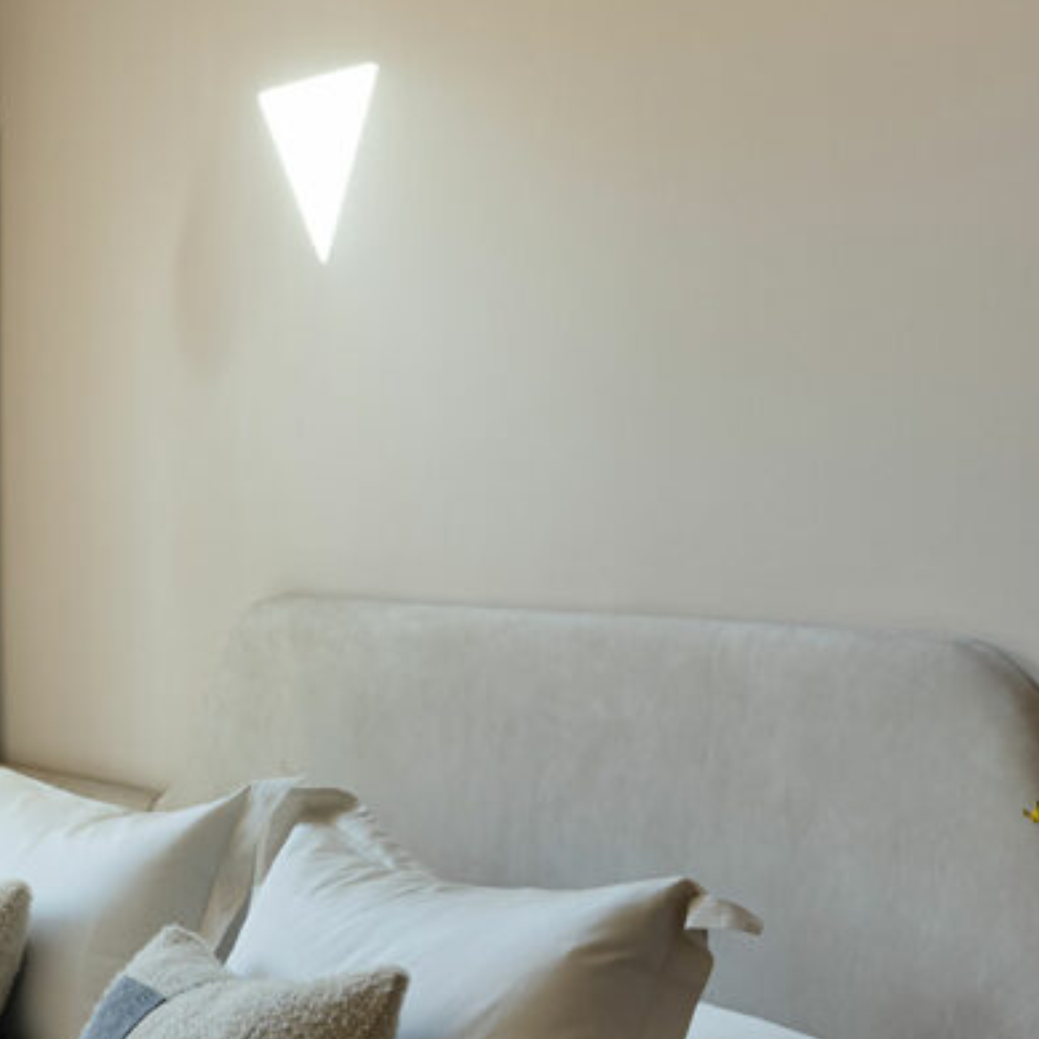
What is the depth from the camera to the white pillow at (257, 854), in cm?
338.9
